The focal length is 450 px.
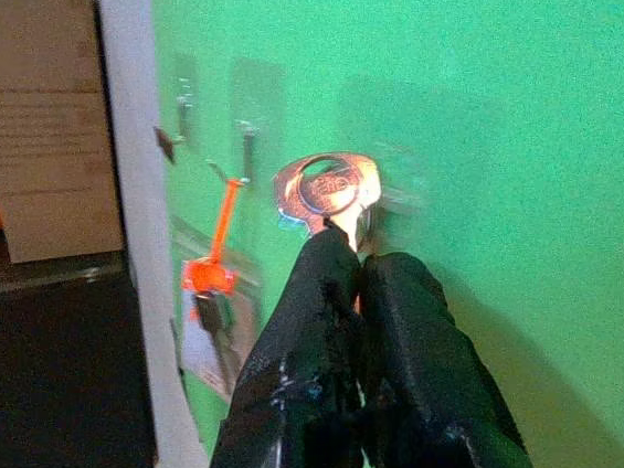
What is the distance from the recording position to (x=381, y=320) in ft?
0.26

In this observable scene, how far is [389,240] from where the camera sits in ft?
0.38

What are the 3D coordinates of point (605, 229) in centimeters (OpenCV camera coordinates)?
(4.6, -0.1, 6.8)

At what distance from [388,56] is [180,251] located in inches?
10.78

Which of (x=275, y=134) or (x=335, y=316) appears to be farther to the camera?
(x=275, y=134)

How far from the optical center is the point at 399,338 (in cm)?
7.2

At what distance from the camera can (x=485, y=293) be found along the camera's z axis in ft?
0.29

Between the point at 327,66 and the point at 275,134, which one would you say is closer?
the point at 327,66

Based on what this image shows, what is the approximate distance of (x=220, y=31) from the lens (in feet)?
0.64

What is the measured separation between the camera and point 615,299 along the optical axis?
0.224 ft

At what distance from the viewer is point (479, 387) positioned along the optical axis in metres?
0.07

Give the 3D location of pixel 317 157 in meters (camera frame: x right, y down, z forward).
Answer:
(0.002, -0.021, 0.123)

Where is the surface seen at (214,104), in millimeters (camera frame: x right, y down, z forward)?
(-47, -62, 213)

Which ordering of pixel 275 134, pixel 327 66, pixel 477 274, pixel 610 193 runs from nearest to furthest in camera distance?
pixel 610 193
pixel 477 274
pixel 327 66
pixel 275 134

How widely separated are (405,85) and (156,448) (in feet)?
3.04

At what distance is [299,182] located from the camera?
12.2 cm

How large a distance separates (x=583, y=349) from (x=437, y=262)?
34 millimetres

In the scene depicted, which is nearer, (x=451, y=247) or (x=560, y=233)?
(x=560, y=233)

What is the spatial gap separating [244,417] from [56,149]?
0.70m

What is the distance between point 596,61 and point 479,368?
0.169ft

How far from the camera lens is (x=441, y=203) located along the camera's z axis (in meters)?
0.10

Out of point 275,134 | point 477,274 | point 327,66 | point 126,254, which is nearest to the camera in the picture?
point 477,274

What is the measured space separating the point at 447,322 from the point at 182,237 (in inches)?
10.75
